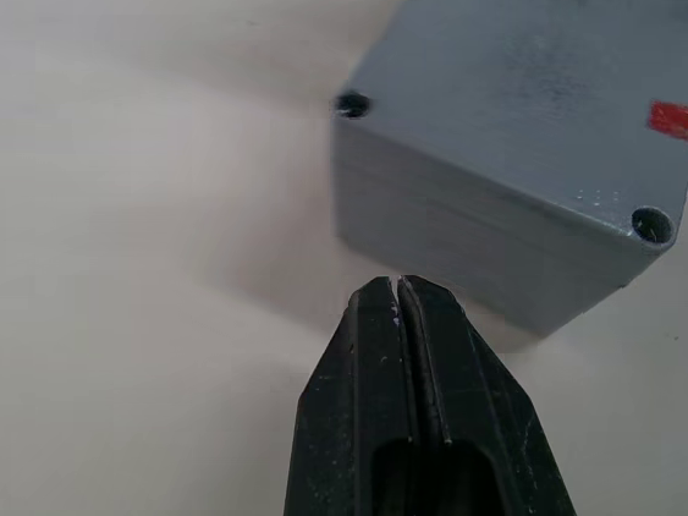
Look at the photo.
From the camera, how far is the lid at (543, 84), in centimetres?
Approximately 10.6 cm.
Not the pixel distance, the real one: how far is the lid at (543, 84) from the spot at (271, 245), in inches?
Approximately 3.3 in.
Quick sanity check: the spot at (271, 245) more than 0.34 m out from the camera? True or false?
False.
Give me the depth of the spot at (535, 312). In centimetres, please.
Approximately 12.5 cm.
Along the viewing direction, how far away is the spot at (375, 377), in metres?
Approximately 0.064 m.
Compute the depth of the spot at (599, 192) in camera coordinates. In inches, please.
Approximately 3.7 in.
